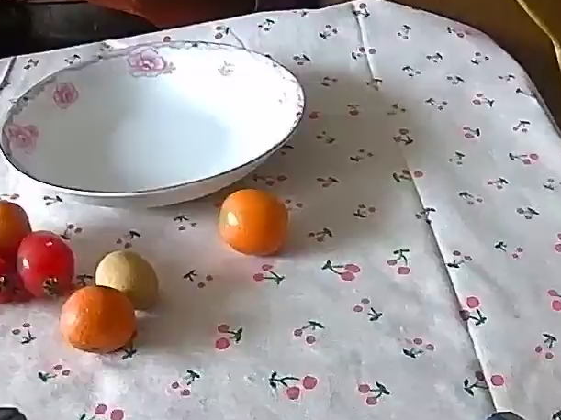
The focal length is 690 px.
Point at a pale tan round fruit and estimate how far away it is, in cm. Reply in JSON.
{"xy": [129, 272], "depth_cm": 30.9}
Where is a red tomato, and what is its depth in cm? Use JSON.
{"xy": [48, 264], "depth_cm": 31.5}
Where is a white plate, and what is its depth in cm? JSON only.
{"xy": [150, 124], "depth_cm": 44.0}
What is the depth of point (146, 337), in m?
0.307
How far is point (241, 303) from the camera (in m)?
0.322
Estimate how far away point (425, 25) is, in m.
0.506
